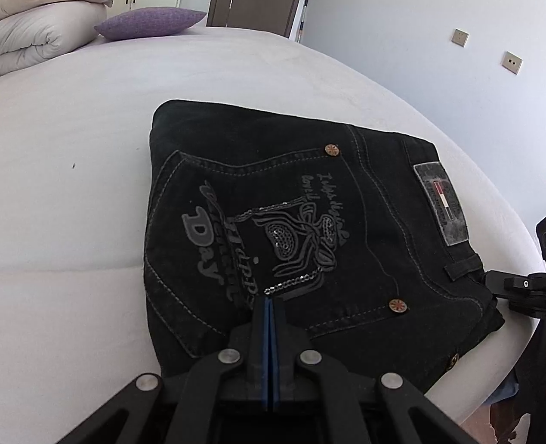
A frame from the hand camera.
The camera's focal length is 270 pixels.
Prompt: So how far away from us is the purple pillow in this picture, in centimeters?
Response: The depth is 69.0 cm.

Prompt: At which pixel can you see the black jeans, and how far away, in centimeters?
Response: (308, 197), 17.5 cm

Prompt: Camera-to-white bed at (50, 197) range, in centimeters?
Response: 16.9 cm or so.

